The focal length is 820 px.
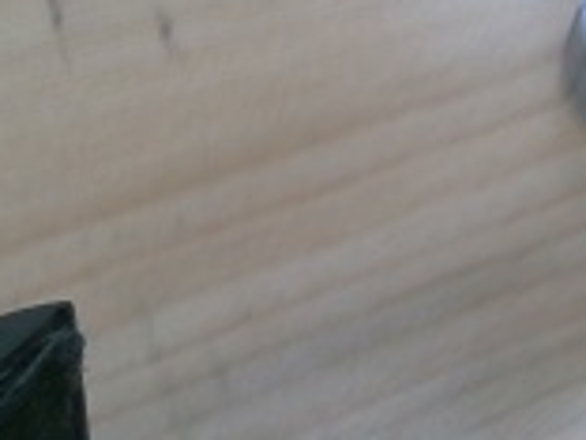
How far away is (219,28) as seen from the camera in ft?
0.576

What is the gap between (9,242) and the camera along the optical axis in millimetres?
147

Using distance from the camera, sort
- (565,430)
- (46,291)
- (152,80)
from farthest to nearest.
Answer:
(152,80) > (46,291) > (565,430)

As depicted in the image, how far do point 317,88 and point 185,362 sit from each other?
0.063 meters

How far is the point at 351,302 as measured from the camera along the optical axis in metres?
0.136

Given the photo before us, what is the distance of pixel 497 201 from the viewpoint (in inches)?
5.75

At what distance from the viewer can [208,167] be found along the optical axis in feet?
0.505

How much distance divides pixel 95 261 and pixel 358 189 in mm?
48

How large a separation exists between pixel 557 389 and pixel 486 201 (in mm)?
38

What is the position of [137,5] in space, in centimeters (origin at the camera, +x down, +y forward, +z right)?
(-4.5, 18.1, -3.3)

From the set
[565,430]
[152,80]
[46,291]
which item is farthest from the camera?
[152,80]

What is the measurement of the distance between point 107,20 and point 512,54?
8.5cm

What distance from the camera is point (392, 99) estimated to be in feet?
0.529

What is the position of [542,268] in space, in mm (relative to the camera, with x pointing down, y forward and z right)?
(8, 137, 43)

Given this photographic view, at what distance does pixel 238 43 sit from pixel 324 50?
0.018 m

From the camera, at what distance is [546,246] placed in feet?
0.458

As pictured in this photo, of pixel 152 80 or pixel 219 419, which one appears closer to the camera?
pixel 219 419

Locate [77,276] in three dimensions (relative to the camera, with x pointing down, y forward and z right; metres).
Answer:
(0.010, 0.142, -0.036)

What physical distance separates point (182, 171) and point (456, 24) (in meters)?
0.066

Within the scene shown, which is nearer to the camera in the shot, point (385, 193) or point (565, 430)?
point (565, 430)

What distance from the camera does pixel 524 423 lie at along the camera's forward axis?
0.121 m

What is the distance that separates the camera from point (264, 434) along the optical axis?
0.404ft

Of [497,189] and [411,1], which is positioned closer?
[497,189]
